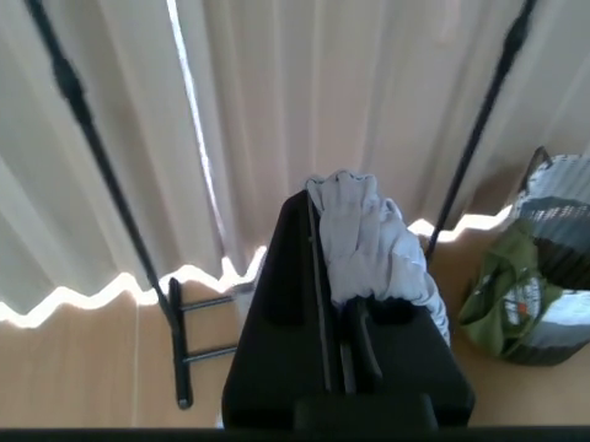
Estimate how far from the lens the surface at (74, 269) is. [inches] 44.5 inches.
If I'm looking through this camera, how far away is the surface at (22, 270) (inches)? 44.1 inches.
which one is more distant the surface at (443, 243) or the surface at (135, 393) The surface at (443, 243) is further.
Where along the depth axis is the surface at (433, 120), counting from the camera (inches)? About 40.2 inches from the camera.
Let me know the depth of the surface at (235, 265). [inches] It's 48.6 inches away.
